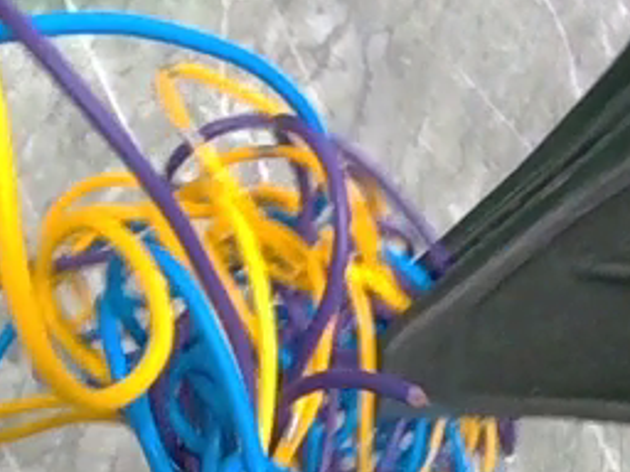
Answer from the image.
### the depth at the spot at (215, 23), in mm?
332 mm

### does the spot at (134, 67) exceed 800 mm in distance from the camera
no

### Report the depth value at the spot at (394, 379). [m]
0.15 m

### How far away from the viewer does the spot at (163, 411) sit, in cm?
13 cm

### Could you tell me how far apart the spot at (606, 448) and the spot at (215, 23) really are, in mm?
200 mm

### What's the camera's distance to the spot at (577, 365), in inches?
6 in

